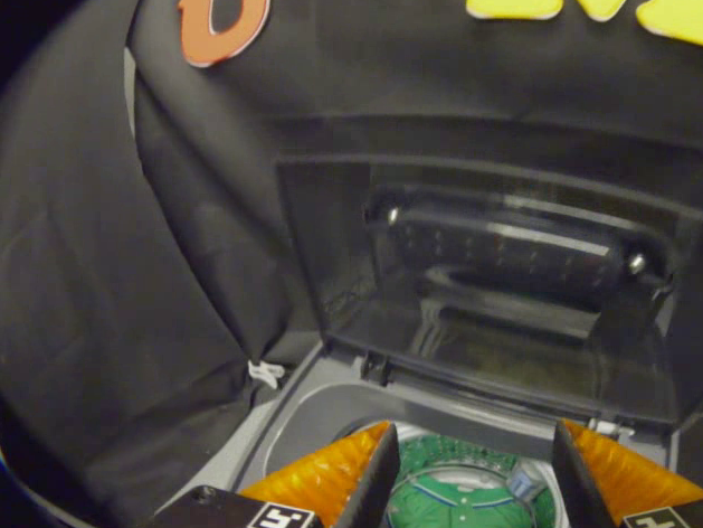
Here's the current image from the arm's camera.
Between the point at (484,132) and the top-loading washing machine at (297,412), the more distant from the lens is the point at (484,132).
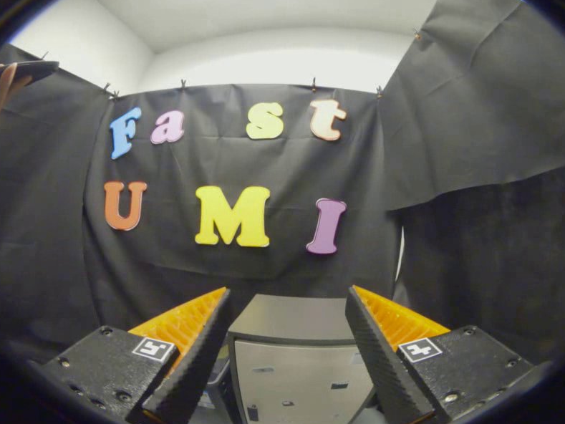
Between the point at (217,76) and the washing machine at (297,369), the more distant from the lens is the point at (217,76).
